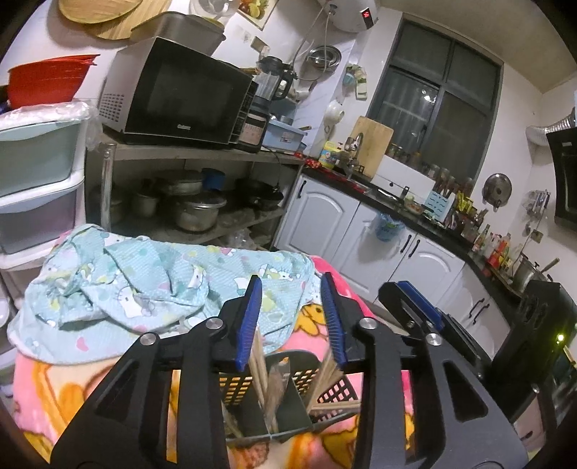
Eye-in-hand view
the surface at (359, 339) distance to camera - 7 centimeters
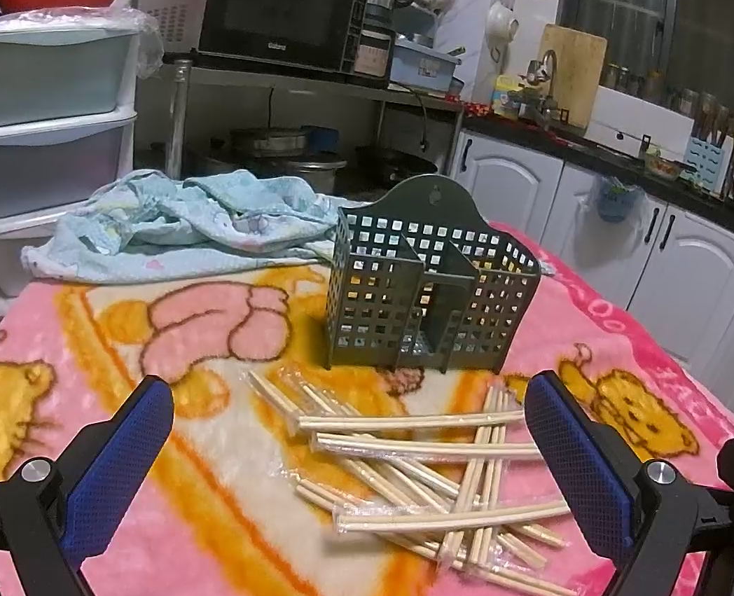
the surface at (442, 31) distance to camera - 168 centimeters
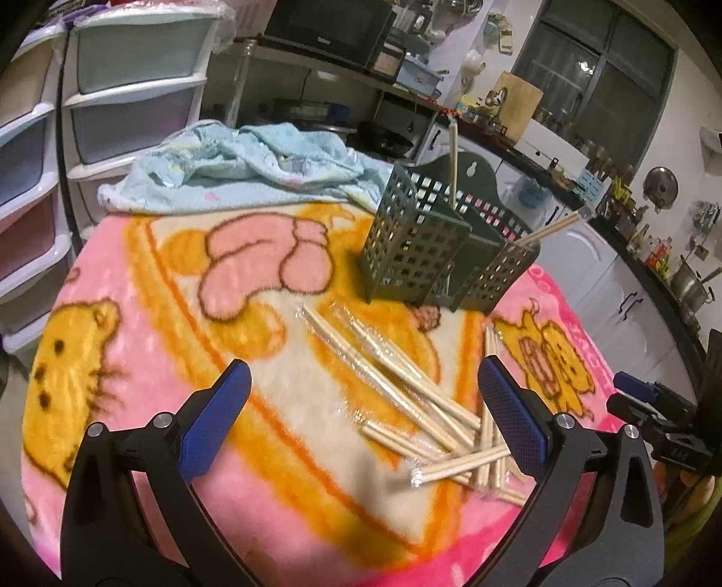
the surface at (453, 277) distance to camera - 29 centimeters
